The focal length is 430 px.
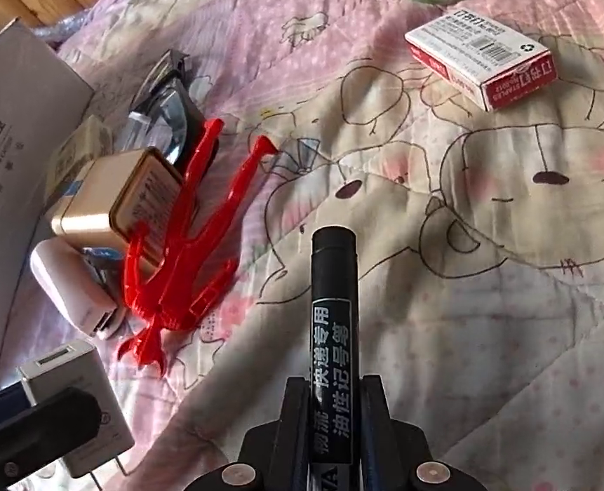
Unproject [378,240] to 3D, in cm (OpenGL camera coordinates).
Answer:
(2.8, 0.2, -15.9)

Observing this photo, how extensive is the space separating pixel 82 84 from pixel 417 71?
0.334 meters

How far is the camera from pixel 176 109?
0.231 m

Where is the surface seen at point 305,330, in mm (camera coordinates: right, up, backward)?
(1, -31, -155)

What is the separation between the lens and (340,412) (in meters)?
0.105

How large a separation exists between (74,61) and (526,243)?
59.0 centimetres

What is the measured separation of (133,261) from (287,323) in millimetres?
74

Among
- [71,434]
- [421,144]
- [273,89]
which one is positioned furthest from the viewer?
[273,89]

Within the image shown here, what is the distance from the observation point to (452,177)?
0.158 m

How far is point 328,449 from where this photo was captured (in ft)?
0.331

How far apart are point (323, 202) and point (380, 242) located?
3.6 centimetres

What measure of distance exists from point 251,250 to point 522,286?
0.111 meters

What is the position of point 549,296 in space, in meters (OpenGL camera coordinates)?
(0.080, -0.015, -0.123)

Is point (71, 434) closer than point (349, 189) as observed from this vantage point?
Yes

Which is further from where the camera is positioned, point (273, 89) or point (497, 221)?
point (273, 89)

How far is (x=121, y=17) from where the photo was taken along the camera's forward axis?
1.609 feet

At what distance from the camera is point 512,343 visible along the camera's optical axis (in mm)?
122

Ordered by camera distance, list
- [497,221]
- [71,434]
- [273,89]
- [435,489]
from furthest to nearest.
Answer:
1. [273,89]
2. [497,221]
3. [71,434]
4. [435,489]

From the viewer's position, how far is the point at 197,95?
27.9cm

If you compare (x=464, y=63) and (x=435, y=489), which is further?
(x=464, y=63)

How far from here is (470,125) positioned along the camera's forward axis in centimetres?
16.6

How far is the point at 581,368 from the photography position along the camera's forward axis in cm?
10.8

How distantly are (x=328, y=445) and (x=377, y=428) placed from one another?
17 mm
